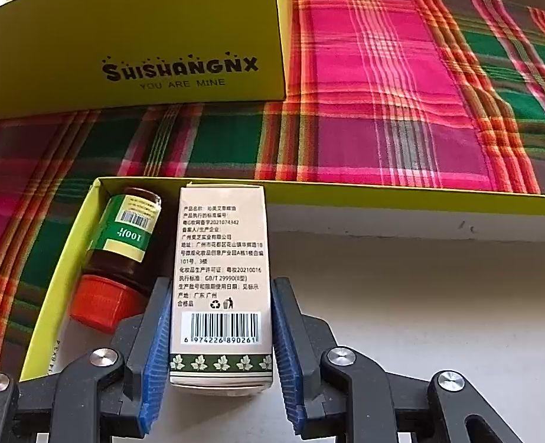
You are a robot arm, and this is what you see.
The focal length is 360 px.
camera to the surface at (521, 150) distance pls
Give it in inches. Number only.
7.0
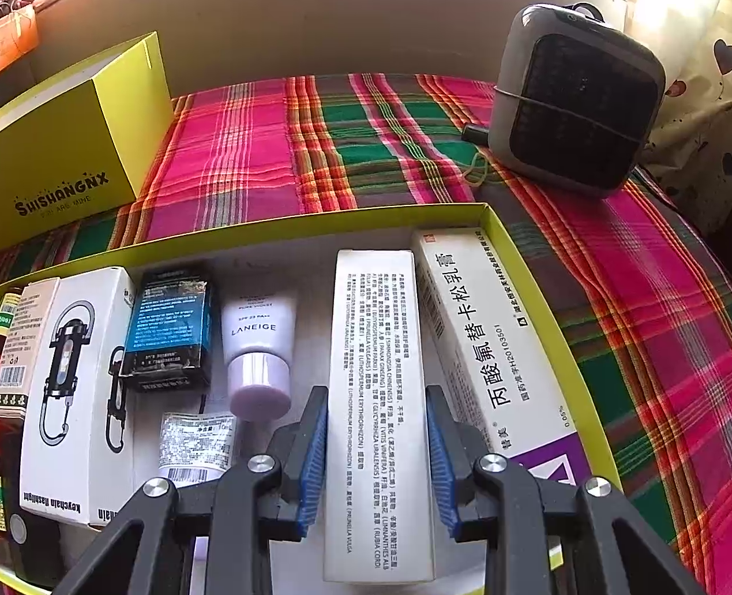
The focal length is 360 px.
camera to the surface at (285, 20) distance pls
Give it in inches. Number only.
13.7
